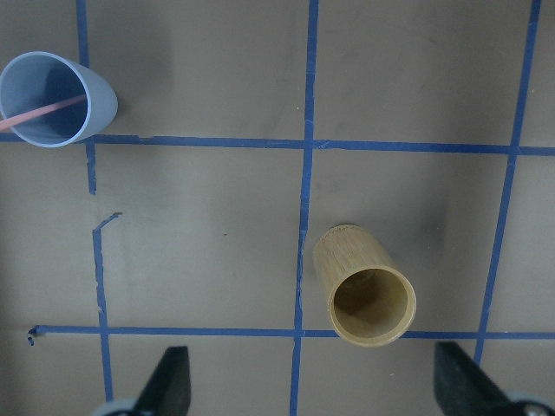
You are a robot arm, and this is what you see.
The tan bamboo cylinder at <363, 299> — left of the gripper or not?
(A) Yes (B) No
(B)

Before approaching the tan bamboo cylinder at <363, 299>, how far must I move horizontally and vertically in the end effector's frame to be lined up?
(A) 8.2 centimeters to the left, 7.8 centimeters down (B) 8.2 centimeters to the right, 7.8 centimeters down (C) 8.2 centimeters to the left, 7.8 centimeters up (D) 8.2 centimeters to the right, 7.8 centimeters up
(B)

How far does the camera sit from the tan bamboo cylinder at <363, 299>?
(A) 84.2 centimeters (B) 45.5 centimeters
(B)

